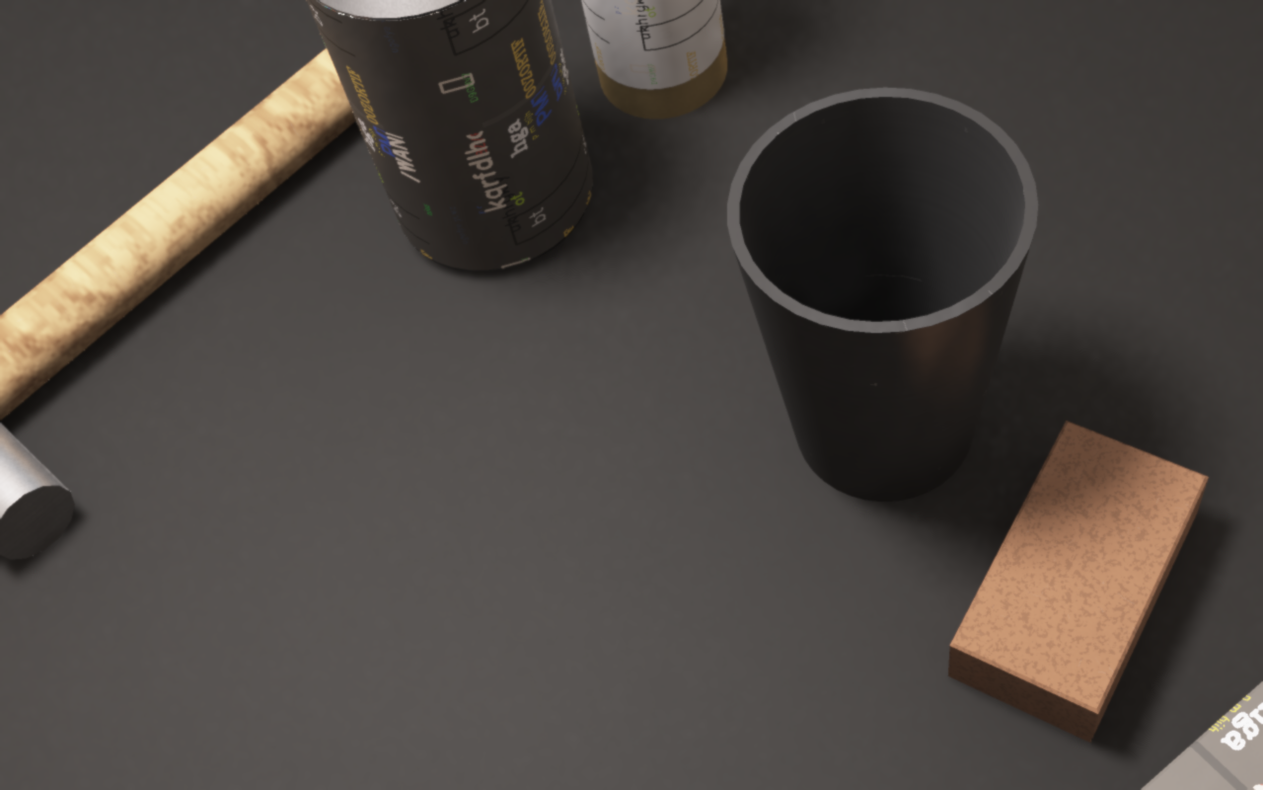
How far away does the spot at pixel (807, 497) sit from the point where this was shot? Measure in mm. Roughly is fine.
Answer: 482mm.
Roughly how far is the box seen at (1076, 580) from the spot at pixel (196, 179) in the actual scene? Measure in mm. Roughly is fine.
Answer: 303mm.
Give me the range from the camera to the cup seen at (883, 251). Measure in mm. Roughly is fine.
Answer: 466mm.
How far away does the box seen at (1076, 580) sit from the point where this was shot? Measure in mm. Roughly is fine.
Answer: 434mm.
